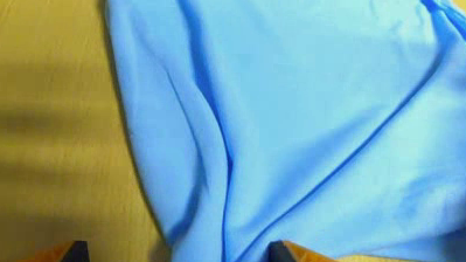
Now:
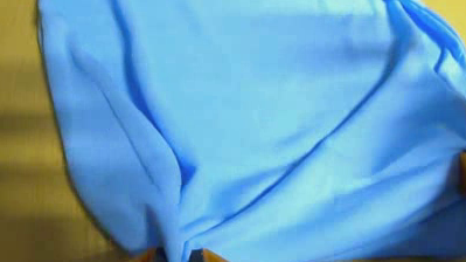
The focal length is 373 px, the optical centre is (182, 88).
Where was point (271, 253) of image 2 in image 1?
[330, 240]
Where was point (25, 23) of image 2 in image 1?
[88, 9]
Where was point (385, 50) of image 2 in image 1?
[432, 55]
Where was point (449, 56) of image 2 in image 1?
out of view
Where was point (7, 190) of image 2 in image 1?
[66, 166]
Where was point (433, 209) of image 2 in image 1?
out of view
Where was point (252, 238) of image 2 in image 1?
[314, 224]
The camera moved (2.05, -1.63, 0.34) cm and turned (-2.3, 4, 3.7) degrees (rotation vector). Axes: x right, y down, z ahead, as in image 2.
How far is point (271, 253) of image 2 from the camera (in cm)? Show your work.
In image 1: (330, 240)
Lens distortion: too large to triangulate
Depth ≈ 14.8 cm
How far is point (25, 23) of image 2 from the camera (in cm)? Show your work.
In image 1: (88, 9)
Lens distortion: too large to triangulate
Depth ≈ 23.0 cm
